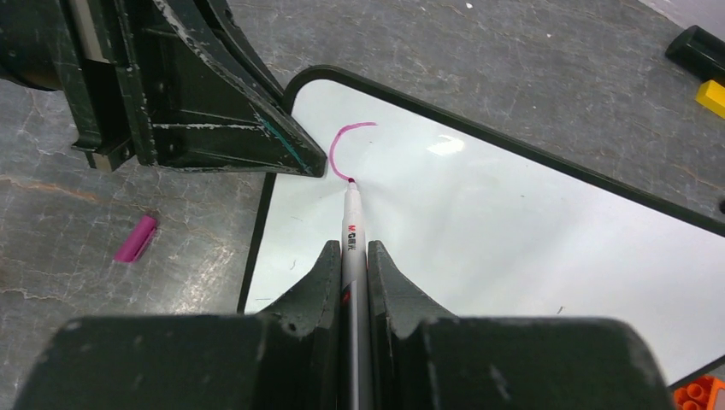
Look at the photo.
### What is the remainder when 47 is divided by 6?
Five

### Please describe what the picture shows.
A gripper holds a white marker against a black-framed whiteboard bearing a curved pink line, while a pink cap lies on the grey surface nearby and another dark, angular device is at the upper left.

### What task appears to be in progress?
Drawing on a whiteboard

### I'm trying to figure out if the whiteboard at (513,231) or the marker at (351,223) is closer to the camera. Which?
The marker.

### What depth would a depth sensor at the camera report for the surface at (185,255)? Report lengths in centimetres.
30.8 centimeters.

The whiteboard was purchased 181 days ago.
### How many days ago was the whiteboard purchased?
The whiteboard was purchased 181 days ago.

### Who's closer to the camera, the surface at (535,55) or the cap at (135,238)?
The cap at (135,238).

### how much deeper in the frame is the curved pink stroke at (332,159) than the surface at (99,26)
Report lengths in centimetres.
5.6 centimeters.

